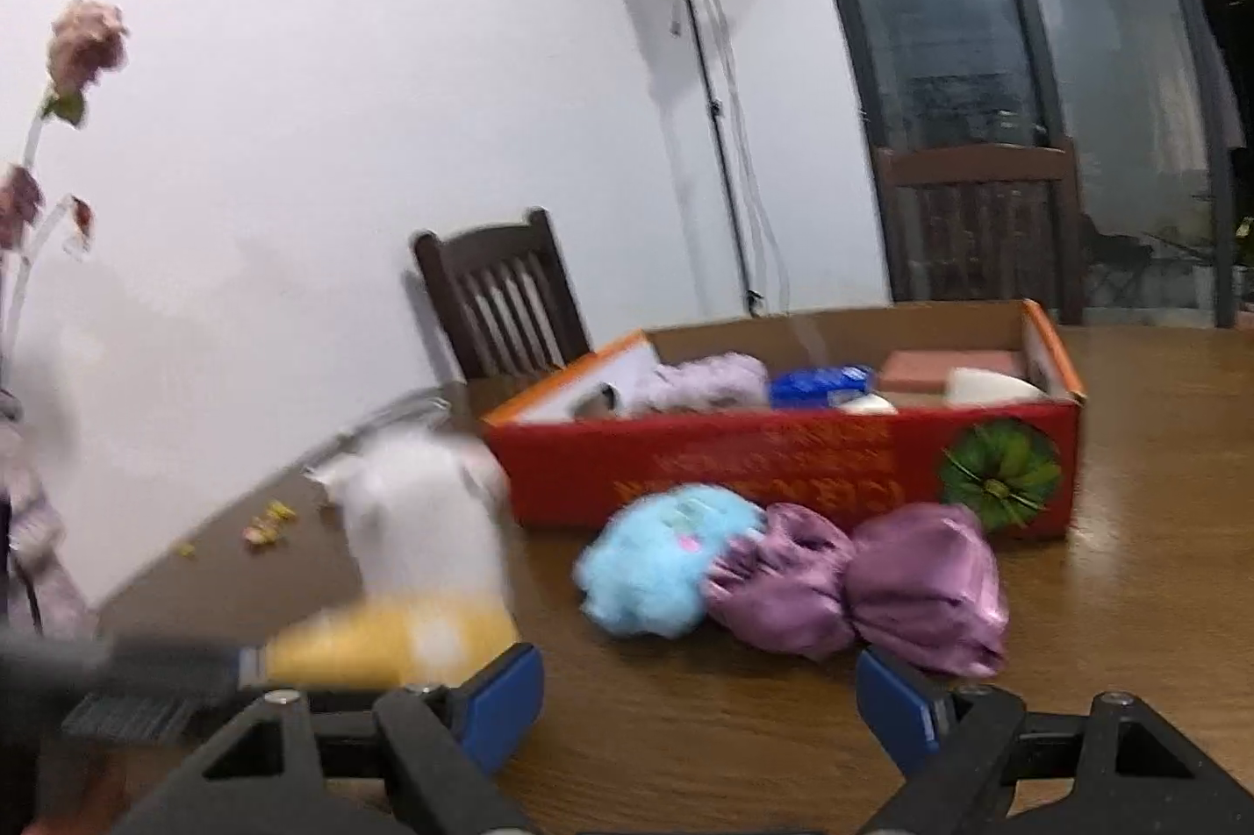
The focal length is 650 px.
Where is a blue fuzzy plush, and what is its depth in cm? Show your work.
Location: (666, 559)
Edges: (610, 634), (710, 485)
Apparent size = √((710 - 610)² + (634 - 485)²) = 179 px
True size ≈ 8.1 cm
Depth = focal length · true size / apparent size = 650 · 8.1 / 179 = 29.4 cm
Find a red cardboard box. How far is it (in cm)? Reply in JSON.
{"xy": [789, 458], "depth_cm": 30.7}
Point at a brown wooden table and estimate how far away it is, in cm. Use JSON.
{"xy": [1184, 616], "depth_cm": 21.5}
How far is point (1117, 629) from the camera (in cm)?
22.2
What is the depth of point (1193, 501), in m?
0.282
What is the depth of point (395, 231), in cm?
88.2
